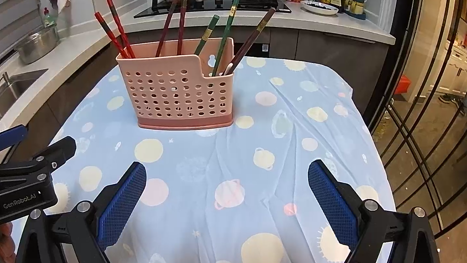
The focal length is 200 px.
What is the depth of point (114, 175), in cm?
27.7
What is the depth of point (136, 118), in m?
0.379
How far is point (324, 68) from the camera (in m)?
0.525
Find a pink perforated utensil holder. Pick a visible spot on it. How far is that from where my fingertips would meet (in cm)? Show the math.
Where the fingertips would meet: pixel (229, 163), depth ~ 12.9 cm
Pink perforated utensil holder: pixel (171, 95), depth ~ 31.3 cm
Forward = object depth - fingertip depth = 31.3 - 12.9 = 18.4 cm
Right of the fingertips ~ -9.1 cm
Down from the fingertips ~ -5.7 cm
Straight-line distance = sqrt(forward**2 + right**2 + down**2) = sqrt(18.4**2 + (-9.1)**2 + (-5.7)**2) = 21.3 cm
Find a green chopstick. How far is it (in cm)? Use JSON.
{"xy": [234, 8], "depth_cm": 29.6}
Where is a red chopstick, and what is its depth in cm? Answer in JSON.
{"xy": [110, 0], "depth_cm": 26.1}
